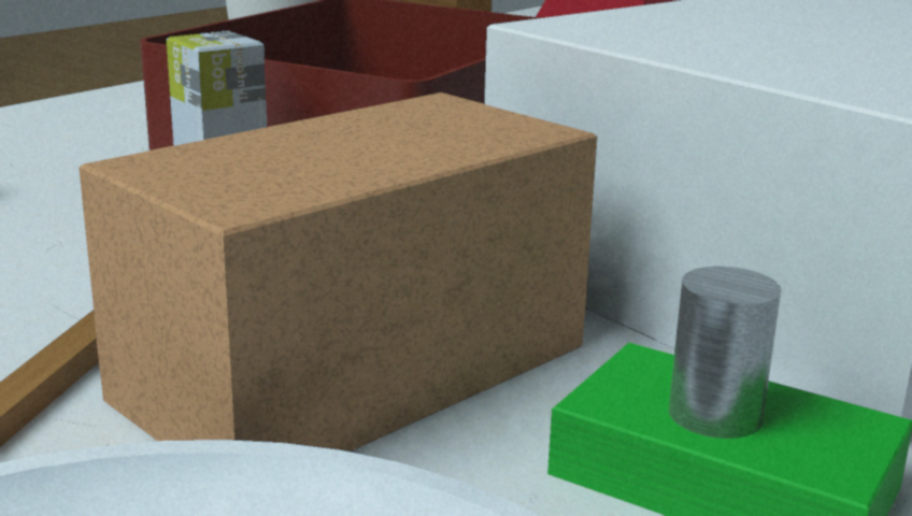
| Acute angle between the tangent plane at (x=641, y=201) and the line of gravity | 0 deg |
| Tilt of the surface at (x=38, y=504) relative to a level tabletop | 42 deg |
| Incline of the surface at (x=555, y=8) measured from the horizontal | 90 deg |
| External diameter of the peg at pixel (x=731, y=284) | 1.9 cm |
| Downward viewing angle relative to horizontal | 22 deg |
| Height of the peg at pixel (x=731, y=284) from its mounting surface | 2.9 cm |
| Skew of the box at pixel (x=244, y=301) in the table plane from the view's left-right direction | 44 deg |
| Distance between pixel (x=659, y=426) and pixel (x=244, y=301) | 8.5 cm |
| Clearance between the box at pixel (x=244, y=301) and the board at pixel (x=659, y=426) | 2.5 cm |
